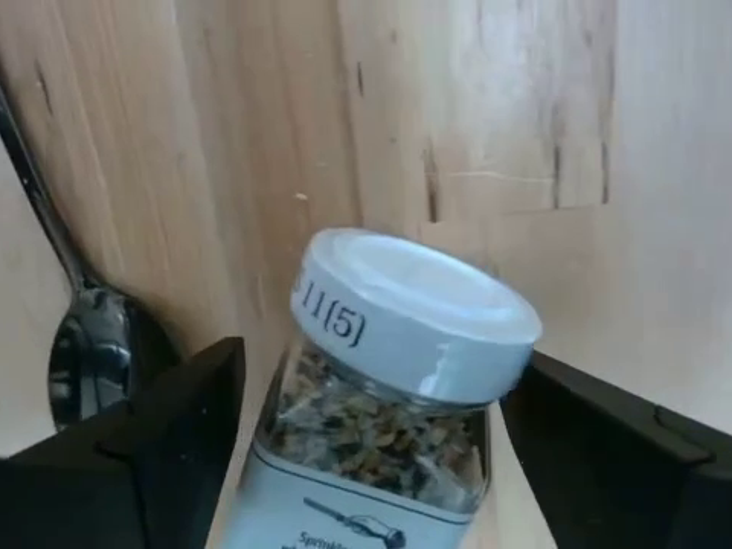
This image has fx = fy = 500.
Tell me how to nudge the arm so it's aiming right at the white lid near (410, 311). Answer in a sentence.
=> Slide 0.3 centimeters to the right and 2.3 centimeters up.
teleop check: sideways distance from claw to the small spice jar near (372, 412)? Answer in a sentence.
=> That's 0.3 centimeters to the left.
